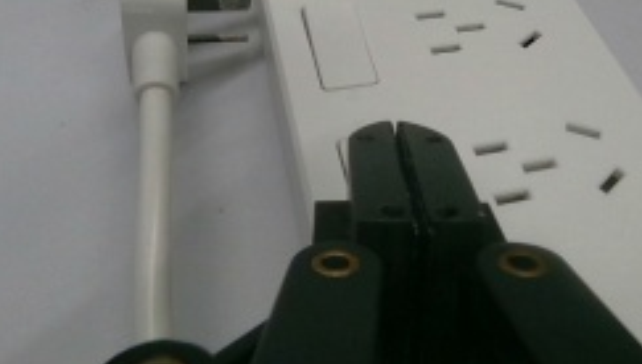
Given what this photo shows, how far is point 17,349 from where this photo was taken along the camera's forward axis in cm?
12.6

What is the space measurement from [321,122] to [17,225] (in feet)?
0.257

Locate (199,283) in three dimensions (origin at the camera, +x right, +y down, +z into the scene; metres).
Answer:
(-0.028, 0.023, 0.135)

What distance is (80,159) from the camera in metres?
0.152

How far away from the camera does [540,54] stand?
0.142 m

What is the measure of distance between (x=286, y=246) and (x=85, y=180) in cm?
5.5

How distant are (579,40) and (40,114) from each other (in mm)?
146

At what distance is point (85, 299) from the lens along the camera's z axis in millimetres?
132

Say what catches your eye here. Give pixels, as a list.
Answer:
- cable (157, 207)

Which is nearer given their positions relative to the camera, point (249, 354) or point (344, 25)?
point (249, 354)

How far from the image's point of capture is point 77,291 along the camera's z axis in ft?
0.437

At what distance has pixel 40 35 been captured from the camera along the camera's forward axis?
175 millimetres

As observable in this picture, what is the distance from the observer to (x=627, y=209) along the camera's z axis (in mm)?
119

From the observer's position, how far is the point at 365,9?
0.149 m

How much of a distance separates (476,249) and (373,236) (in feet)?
0.046

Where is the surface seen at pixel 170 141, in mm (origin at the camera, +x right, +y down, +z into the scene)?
(-34, -9, 130)

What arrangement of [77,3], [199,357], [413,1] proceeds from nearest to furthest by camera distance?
[199,357], [413,1], [77,3]

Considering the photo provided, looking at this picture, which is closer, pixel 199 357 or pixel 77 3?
pixel 199 357
